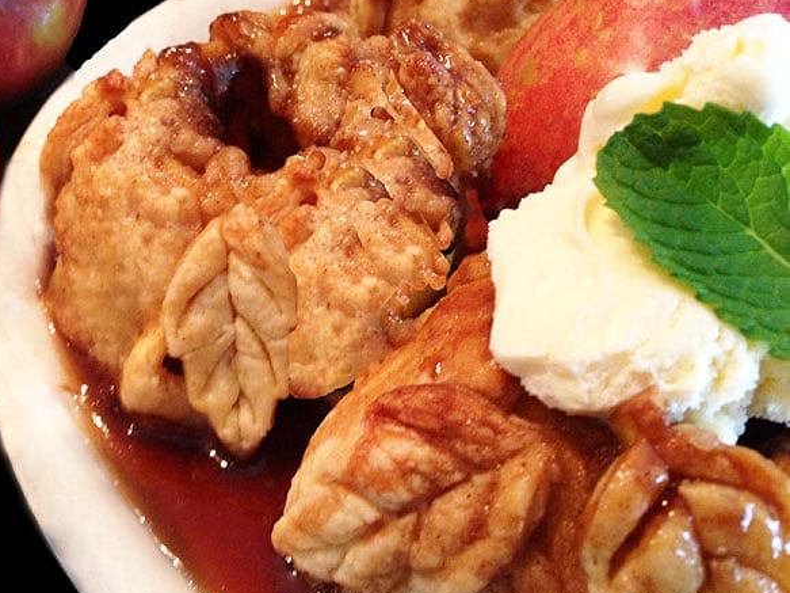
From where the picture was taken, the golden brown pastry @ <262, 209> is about 0.306 meters away.
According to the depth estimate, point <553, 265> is 0.260 meters from the camera.
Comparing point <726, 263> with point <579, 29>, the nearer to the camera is point <726, 263>.
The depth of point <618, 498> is 0.239 meters.
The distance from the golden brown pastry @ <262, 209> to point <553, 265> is 0.068 meters.
